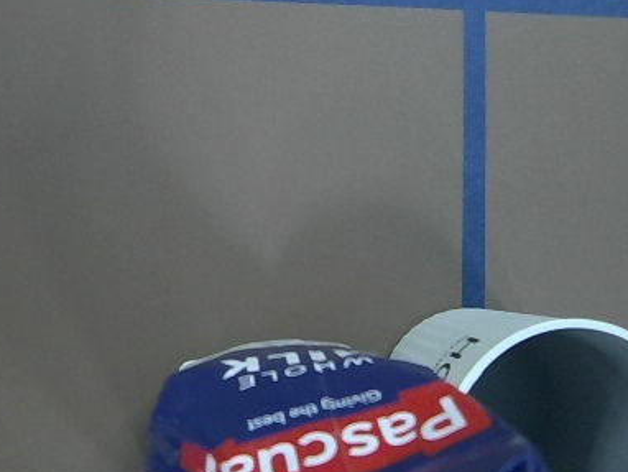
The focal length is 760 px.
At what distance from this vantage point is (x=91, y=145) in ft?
1.019

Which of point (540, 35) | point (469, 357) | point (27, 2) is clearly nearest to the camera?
point (469, 357)

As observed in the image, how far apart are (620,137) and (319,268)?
0.475 feet

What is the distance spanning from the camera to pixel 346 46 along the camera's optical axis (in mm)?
326

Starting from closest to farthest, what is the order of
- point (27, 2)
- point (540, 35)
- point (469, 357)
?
point (469, 357) < point (27, 2) < point (540, 35)

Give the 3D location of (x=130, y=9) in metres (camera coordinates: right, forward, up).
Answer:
(-0.077, 0.314, 0.096)

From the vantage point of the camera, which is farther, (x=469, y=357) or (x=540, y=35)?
(x=540, y=35)

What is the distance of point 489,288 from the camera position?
0.333 meters

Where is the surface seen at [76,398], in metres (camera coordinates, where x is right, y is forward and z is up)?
(-0.096, 0.309, -0.066)

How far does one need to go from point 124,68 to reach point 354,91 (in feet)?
0.322

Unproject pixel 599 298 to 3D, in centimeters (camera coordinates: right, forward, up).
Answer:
(12.2, 33.9, -2.6)

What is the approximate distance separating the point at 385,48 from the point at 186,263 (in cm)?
12.5

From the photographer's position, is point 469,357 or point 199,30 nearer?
point 469,357

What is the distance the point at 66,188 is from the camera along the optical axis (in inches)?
12.16

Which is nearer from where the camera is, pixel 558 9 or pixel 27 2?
pixel 27 2

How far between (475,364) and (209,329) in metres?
0.120

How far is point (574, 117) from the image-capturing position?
1.113ft

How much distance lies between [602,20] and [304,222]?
0.526ft

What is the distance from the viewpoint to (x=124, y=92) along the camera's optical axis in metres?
0.313

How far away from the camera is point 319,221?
0.323m

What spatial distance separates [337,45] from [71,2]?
11.4 cm

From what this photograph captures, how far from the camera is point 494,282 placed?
1.093ft

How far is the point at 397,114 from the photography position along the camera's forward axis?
328 mm
